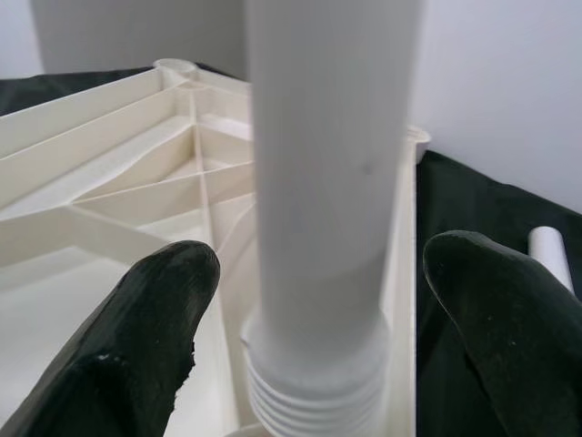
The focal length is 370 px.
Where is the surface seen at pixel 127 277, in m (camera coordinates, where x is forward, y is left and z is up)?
(0.074, 0.033, -0.013)

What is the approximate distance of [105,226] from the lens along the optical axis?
0.23 metres

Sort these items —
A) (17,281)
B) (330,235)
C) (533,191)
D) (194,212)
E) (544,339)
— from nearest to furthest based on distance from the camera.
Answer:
(544,339), (330,235), (17,281), (194,212), (533,191)

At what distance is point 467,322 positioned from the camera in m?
0.08

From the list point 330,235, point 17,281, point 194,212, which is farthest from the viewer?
point 194,212

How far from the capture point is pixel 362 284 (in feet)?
0.28

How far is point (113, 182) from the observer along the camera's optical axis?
285mm

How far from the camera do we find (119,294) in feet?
0.23

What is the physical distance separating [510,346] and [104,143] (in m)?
0.36

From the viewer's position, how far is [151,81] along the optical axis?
441mm

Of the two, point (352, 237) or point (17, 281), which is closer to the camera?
point (352, 237)

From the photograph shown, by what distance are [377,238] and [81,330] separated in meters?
0.06

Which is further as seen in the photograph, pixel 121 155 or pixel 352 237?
pixel 121 155

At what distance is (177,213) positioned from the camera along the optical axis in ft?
0.92

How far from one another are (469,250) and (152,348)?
70 mm

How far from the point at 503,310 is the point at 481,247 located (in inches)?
0.71

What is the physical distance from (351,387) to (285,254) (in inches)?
1.36

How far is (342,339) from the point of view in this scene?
83 millimetres

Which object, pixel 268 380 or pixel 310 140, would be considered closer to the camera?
pixel 310 140

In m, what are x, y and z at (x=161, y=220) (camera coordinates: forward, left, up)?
(0.271, 0.094, -0.005)

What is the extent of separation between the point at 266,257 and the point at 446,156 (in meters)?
0.44

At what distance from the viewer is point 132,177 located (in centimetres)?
30.0

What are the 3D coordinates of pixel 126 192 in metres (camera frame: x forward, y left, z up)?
(0.262, 0.116, 0.015)
